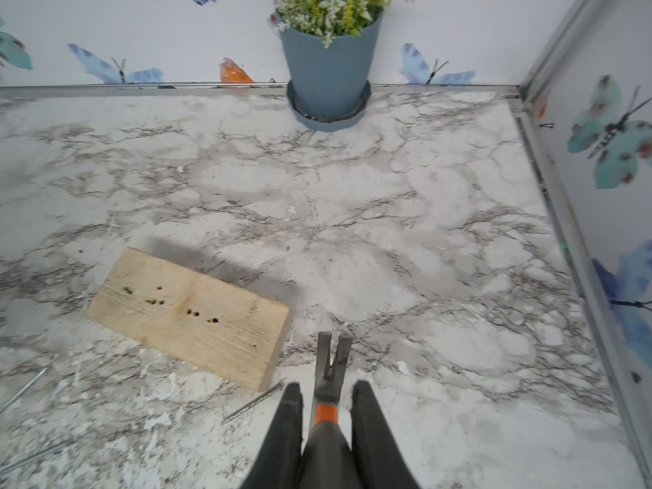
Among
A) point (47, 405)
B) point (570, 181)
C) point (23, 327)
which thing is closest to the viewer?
point (47, 405)

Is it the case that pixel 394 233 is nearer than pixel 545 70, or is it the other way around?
pixel 394 233

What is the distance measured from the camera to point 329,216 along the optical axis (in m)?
0.366

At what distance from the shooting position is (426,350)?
0.304 meters

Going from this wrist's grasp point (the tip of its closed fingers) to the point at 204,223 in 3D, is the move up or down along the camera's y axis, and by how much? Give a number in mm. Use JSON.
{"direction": "up", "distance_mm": 76}

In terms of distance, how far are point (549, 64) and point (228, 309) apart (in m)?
0.569

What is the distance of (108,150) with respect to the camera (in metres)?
0.406

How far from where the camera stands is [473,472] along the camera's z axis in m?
0.262

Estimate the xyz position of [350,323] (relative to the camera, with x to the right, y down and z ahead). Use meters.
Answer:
(0.028, 0.083, 0.313)

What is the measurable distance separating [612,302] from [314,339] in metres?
0.386

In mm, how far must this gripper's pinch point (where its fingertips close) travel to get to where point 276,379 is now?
218

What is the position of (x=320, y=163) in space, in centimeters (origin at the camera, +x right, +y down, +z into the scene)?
(-0.8, -11.1, 39.9)

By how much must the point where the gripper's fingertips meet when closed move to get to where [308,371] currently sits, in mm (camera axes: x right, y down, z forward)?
(-17, 77, 198)

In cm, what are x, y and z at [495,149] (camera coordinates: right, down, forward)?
(25.0, -13.1, 41.0)

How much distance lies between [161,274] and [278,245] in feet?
0.441

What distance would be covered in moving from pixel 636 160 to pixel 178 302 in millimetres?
556

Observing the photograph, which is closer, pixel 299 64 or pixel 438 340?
pixel 438 340

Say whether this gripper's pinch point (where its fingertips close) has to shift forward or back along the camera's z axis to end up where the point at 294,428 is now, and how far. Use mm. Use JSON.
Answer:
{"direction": "back", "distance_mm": 28}

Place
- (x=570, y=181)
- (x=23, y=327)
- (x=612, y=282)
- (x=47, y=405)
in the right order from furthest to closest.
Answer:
(x=570, y=181)
(x=612, y=282)
(x=23, y=327)
(x=47, y=405)

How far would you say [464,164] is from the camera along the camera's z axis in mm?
399

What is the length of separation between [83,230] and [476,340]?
503 millimetres

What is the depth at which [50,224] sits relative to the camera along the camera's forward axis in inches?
14.07

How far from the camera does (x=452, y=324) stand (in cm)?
31.4

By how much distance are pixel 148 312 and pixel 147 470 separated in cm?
13.8

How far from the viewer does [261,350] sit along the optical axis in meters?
0.264

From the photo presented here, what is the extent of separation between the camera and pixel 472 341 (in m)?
0.307

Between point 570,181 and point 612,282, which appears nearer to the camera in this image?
point 612,282
